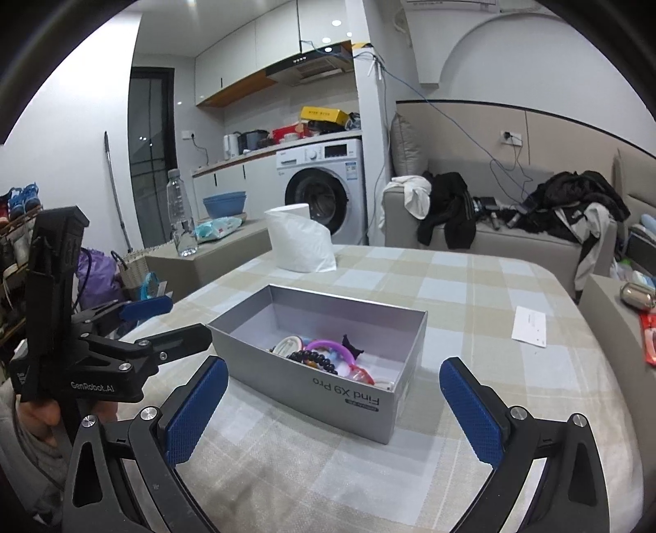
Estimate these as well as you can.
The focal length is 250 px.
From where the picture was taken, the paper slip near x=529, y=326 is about 25 centimetres away.
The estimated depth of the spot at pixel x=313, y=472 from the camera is 14 centimetres.
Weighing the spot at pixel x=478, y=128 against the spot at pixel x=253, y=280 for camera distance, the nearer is the spot at pixel x=253, y=280.
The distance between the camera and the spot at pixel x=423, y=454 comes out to 15 centimetres.
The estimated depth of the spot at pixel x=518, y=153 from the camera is 126 centimetres.
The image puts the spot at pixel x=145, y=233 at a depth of 177 centimetres.
